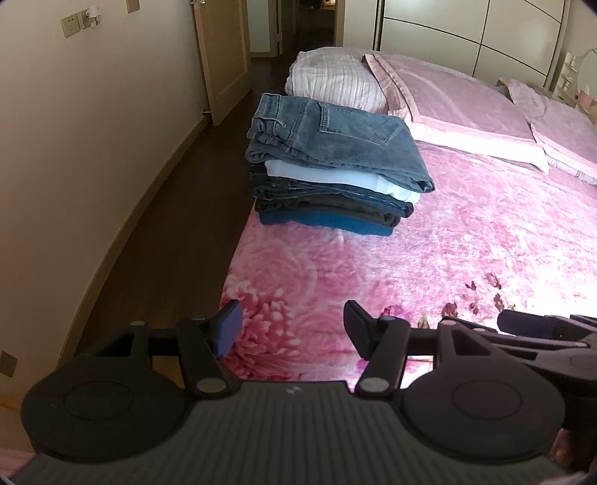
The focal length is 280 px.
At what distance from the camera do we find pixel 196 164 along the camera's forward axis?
159.6 cm

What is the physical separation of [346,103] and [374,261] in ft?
1.950

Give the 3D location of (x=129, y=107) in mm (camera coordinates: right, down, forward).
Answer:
(-778, -620, 1040)

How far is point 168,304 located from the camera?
105.4 cm

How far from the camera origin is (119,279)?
1117mm

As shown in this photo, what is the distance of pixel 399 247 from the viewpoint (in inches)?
21.80

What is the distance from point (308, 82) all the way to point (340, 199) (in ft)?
1.836

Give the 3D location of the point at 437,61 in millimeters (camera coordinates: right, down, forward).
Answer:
(1239, -1517, 1786)

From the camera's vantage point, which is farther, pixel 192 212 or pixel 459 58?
pixel 459 58

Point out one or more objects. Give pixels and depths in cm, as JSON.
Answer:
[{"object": "pink floral blanket", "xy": [448, 243], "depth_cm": 57.0}, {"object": "rolled striped quilt", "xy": [332, 78], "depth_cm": 81.5}, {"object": "open door", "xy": [224, 56], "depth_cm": 165.2}, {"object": "dark wood floor", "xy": [168, 224], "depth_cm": 131.0}]

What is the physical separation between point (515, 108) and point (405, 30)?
1.421 metres

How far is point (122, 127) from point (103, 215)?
16.36 inches

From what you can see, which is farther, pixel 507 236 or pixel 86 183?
pixel 86 183

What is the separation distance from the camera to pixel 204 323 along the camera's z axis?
0.095 m

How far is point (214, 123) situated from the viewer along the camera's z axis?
6.054 feet

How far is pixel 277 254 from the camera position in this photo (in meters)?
0.526

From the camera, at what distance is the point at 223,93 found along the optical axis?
1.834 metres

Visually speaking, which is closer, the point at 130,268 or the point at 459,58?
the point at 130,268
